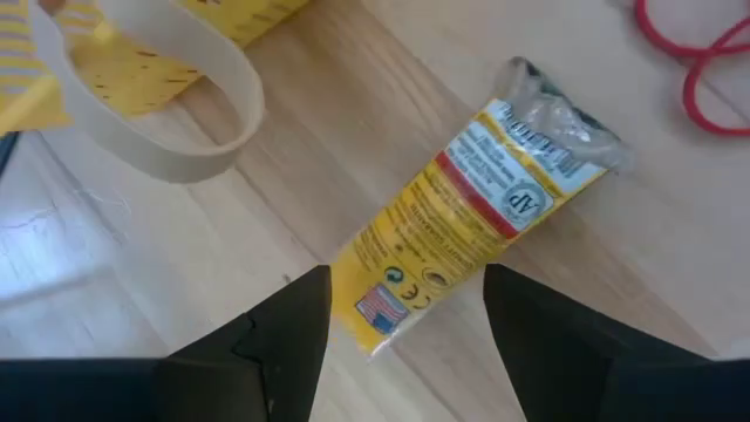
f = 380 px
In the image, the packet at [532, 151] is, relative to the yellow basket at [136, 80], on the right.
Vertical direction in the photo, the yellow basket at [136, 80] to the packet at [532, 151]: down.
